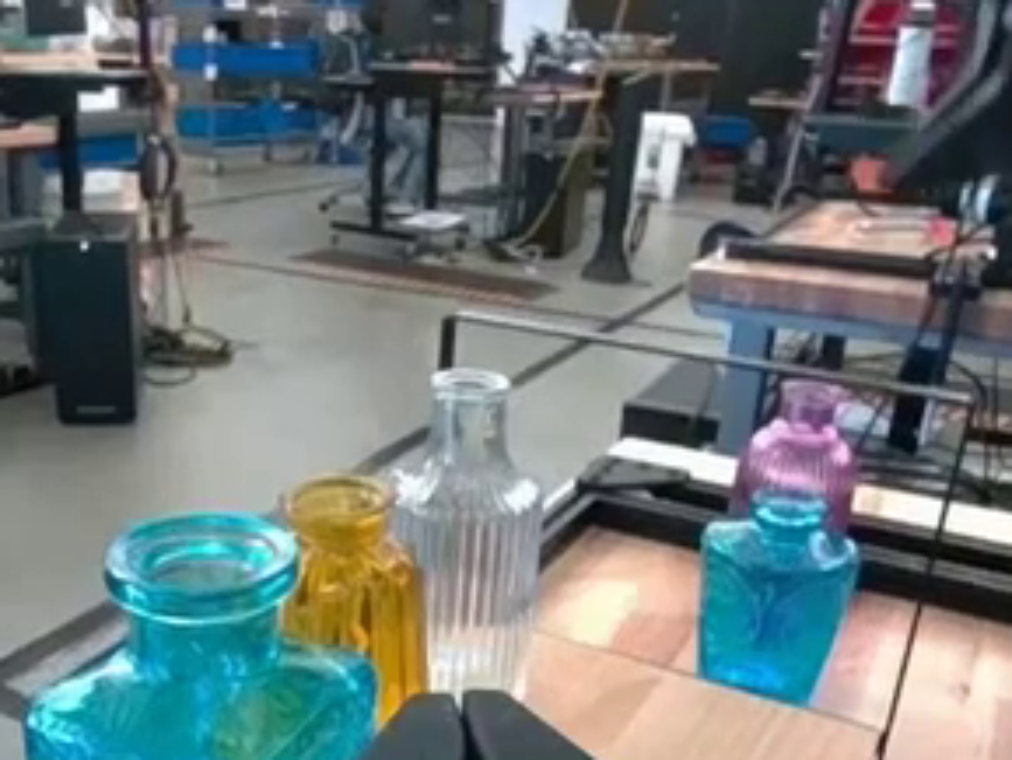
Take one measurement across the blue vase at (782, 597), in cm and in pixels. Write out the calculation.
True size ~ 6.3 cm
Endpoints: (706, 594), (849, 601)
Apparent size = sqrt((849 - 706)**2 + (601 - 594)**2) = 143 px
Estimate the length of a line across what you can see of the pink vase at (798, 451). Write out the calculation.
True size ~ 5.3 cm
Endpoints: (751, 442), (857, 464)
Apparent size = sqrt((857 - 751)**2 + (464 - 442)**2) = 108 px
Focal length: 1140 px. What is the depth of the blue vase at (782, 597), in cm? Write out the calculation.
Distance = focal length * true size / apparent size = 1140 * 6.3 / 143 = 50.2 cm
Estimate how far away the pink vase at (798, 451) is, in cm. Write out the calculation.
Distance = focal length * true size / apparent size = 1140 * 5.3 / 108 = 55.9 cm
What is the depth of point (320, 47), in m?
5.664
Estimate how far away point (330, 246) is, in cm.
570.4
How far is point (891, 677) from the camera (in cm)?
56.5
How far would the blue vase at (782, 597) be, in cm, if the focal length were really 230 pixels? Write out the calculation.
Distance = focal length * true size / apparent size = 230 * 6.3 / 143 = 10.1 cm
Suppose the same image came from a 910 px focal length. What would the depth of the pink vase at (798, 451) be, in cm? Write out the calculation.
Distance = focal length * true size / apparent size = 910 * 5.3 / 108 = 44.7 cm
